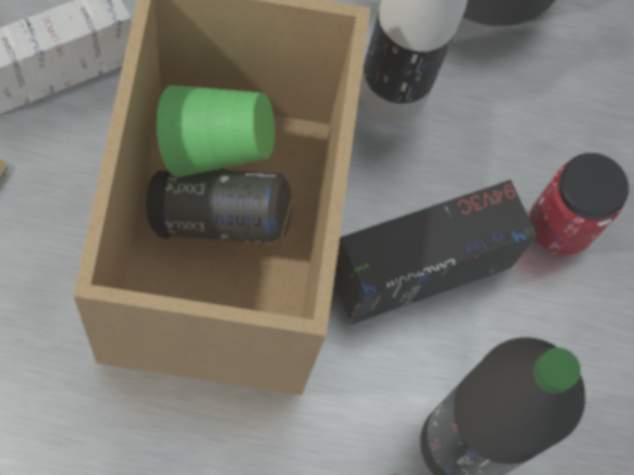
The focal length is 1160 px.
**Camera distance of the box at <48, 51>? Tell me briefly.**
112.3 cm.

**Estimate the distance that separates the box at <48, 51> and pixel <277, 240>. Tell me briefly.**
Roughly 29.0 cm in a straight line.

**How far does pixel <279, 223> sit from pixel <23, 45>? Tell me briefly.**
~30.5 cm

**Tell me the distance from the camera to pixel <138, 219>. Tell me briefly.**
Roughly 116.0 cm.

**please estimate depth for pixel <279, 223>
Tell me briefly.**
107.9 cm, roughly.

